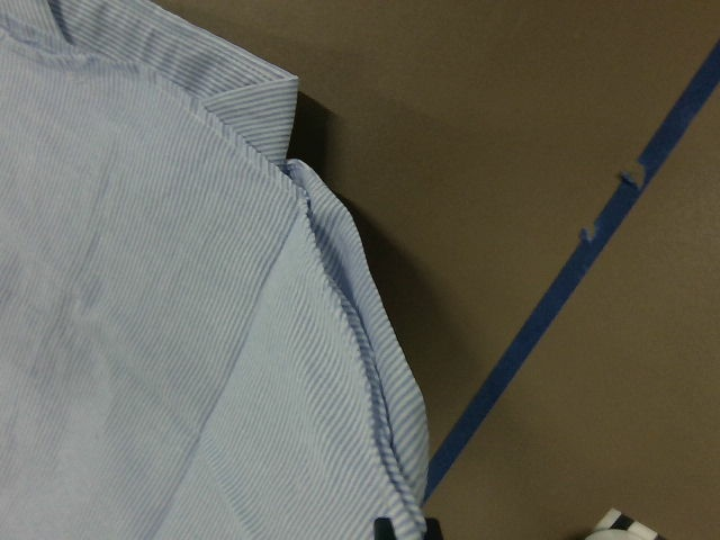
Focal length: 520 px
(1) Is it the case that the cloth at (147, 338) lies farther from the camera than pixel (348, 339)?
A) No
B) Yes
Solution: B
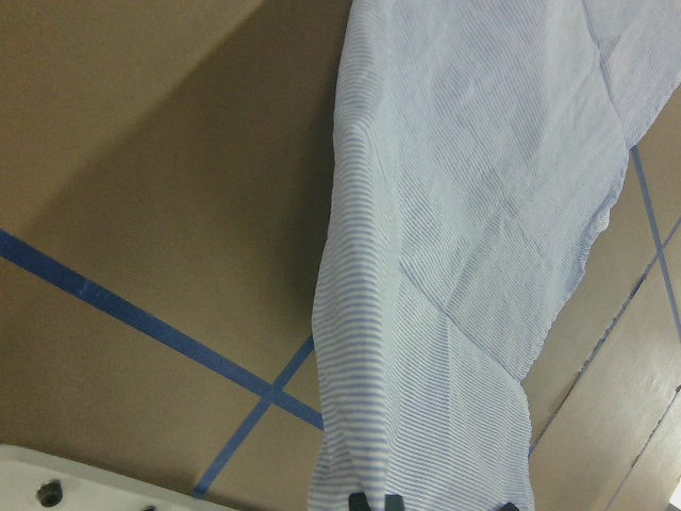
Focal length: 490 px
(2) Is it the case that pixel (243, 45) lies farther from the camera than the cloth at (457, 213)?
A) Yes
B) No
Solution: B
